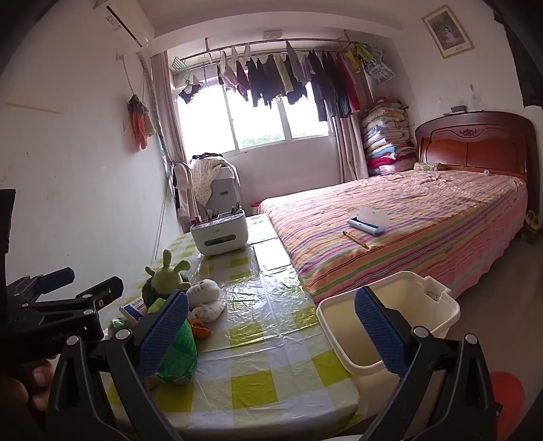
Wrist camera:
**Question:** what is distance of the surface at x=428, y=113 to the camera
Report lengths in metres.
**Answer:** 1.714

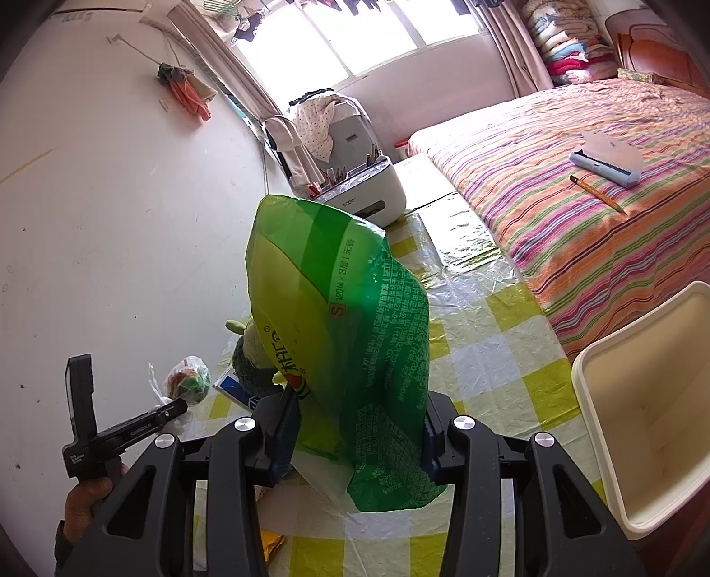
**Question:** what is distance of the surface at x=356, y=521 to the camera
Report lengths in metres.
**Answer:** 0.171

